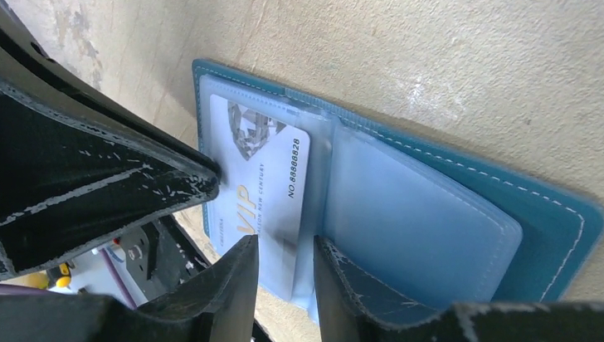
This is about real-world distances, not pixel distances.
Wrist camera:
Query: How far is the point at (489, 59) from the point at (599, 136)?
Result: 2.9 centimetres
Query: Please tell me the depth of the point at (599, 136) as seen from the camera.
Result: 8.0 centimetres
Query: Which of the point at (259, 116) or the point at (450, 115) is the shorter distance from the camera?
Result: the point at (450, 115)
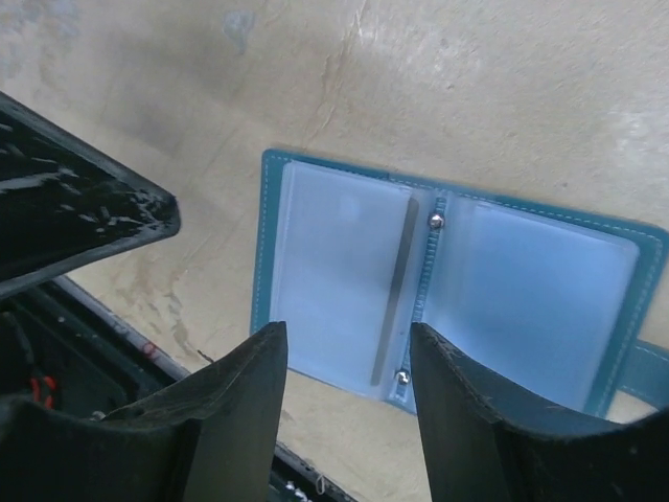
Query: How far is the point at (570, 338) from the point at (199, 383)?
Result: 13.7 centimetres
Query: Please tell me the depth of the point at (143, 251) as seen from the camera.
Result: 25.4 centimetres
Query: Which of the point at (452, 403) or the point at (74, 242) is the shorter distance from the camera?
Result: the point at (452, 403)
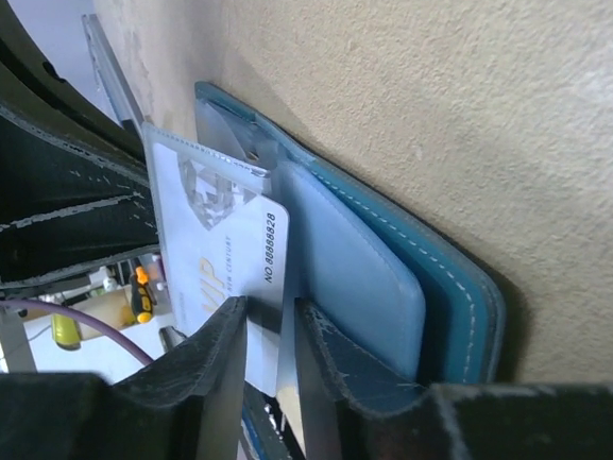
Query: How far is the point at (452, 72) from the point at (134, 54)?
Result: 31.8 centimetres
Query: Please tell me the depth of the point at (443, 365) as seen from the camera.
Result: 8.5 centimetres
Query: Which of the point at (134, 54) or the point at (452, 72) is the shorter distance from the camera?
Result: the point at (452, 72)
